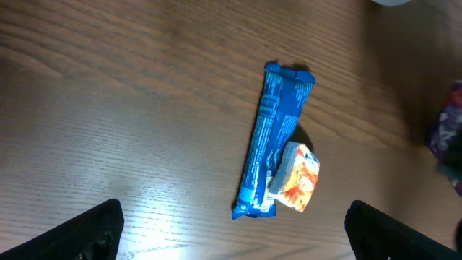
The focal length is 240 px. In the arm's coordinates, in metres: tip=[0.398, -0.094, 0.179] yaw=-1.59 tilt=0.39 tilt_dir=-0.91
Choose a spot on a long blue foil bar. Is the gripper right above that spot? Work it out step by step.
Long blue foil bar: at (271, 137)
Spot straight below the gripper: (181, 126)
Gap right in the picture ≈ 0.101 m
Gap up in the picture ≈ -0.013 m
Picture right, in the arm's axes = (cos(yaw), sin(yaw)) = (cos(-1.59), sin(-1.59)) = (-0.019, -1.000)
Picture up, in the arm's axes = (-sin(yaw), cos(yaw)) = (1.000, -0.019)
Move = gap right * picture right + gap up * picture up = 0.101 * (-0.019, -1.000) + (-0.013) * (1.000, -0.019) = (-0.015, -0.101) m
Target = tip + move = (0.398, -0.094) + (-0.015, -0.101) = (0.383, -0.195) m
Distance to move = sqrt((-0.015)^2 + (-0.101)^2) = 0.102 m
Lined up (within 0.02 m)? 0.102 >= 0.02, so no
